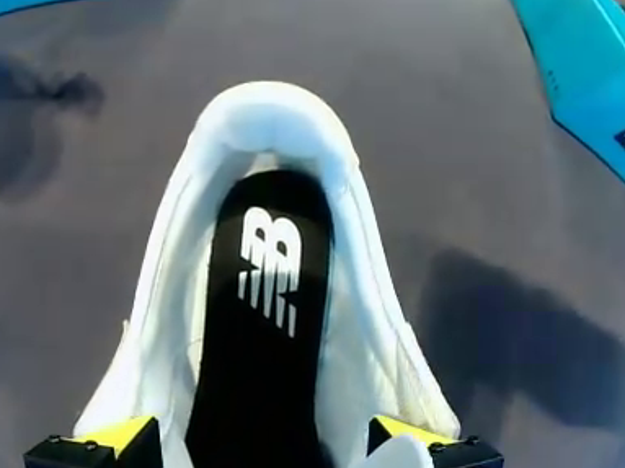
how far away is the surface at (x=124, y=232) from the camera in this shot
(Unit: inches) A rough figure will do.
8 inches
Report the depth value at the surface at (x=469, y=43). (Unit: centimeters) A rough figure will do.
31 centimeters
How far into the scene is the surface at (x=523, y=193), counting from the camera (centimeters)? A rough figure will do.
27 centimeters
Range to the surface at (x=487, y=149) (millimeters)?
268 millimeters
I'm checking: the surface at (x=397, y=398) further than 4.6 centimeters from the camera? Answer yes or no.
yes
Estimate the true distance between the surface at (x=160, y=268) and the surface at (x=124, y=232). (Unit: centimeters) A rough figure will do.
11 centimeters
